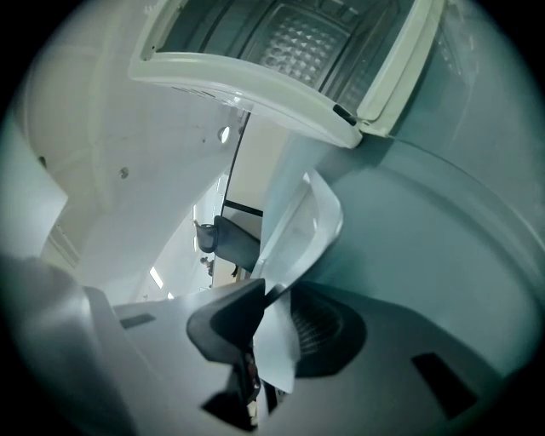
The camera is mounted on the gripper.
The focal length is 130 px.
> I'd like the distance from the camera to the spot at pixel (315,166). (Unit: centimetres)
21.7
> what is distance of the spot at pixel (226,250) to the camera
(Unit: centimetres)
92.0
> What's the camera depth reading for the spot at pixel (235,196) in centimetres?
81.1
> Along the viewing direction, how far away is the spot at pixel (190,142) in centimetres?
306.9
